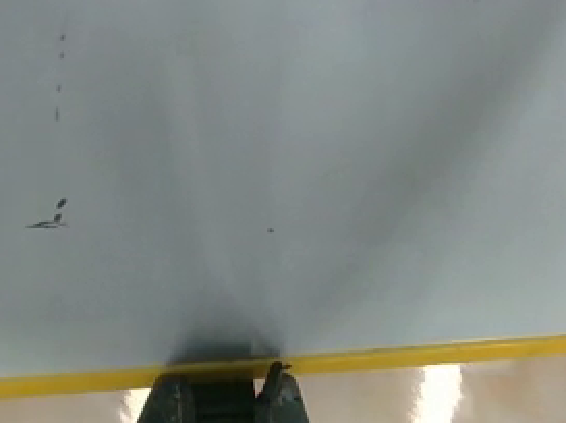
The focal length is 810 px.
**What depth would a depth sensor at the camera report for the spot at pixel (438,397)?**
About 18 cm from the camera.

**How far off is the spot at pixel (27,262) from whoever took this picture?**
About 14 cm from the camera.

**distance camera the spot at pixel (86,245)**
Approximately 14 cm.

**At what distance from the camera does the spot at pixel (88,40) appear?**
13 cm from the camera.

**Tell me the distance between the camera and the spot at pixel (338,395).**
It's roughly 18 cm from the lens.

